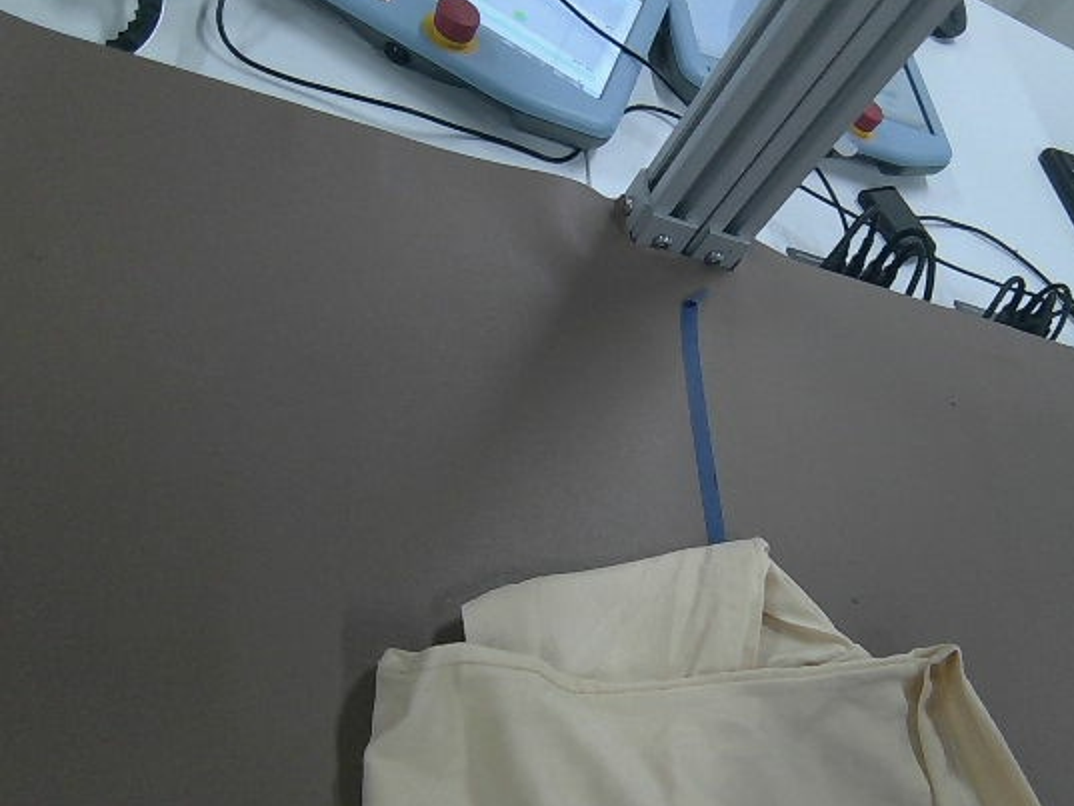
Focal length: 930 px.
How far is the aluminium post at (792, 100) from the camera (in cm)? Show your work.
Physical size ≈ 6.5 cm
Endpoints: (730, 47), (838, 139)
Size in pixels = sqrt((838 - 730)^2 + (139 - 47)^2) = 142 px
Distance = focal length * physical size / size in pixels = 930 * 6.5 / 142 = 42.6 cm
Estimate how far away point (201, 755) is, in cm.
28.1
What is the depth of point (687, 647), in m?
0.366
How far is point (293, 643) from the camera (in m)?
0.310
